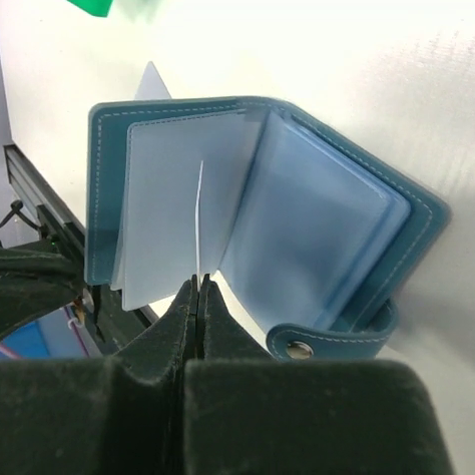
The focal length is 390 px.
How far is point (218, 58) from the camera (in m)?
0.191
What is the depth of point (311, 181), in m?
0.151
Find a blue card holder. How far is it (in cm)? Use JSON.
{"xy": [314, 229], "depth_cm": 15.5}
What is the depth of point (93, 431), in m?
0.034
